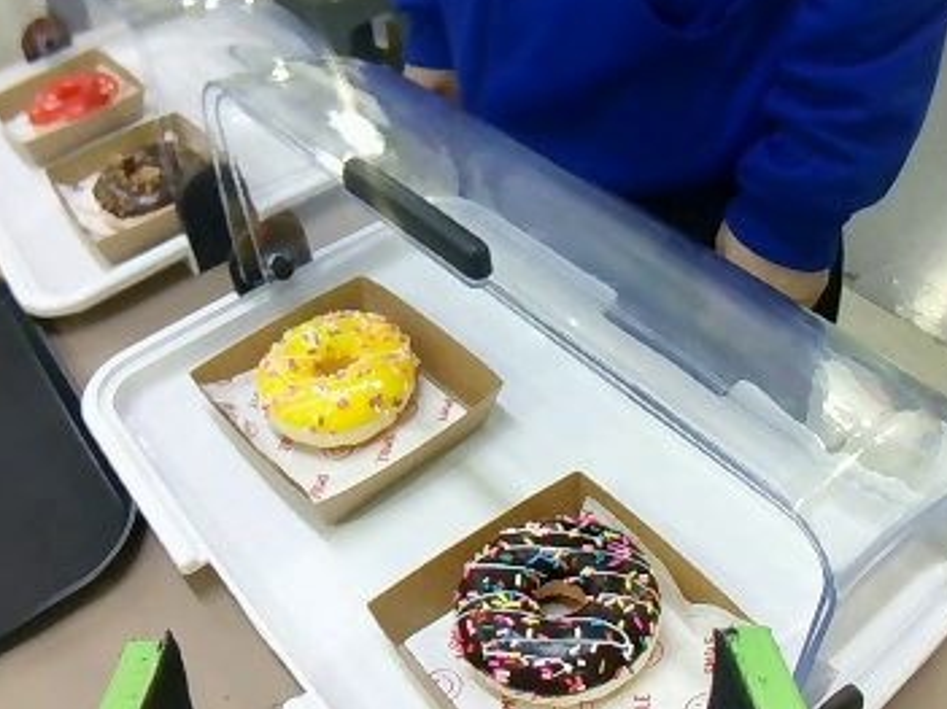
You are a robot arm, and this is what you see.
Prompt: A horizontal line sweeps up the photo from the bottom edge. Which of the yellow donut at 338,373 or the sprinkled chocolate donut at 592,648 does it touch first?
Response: the sprinkled chocolate donut

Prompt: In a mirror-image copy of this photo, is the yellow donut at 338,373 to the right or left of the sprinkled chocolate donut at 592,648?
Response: right

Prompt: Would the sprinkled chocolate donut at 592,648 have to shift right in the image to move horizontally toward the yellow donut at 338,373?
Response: no

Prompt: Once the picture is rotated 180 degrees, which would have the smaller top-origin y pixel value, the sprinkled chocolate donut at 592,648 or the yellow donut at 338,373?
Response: the sprinkled chocolate donut

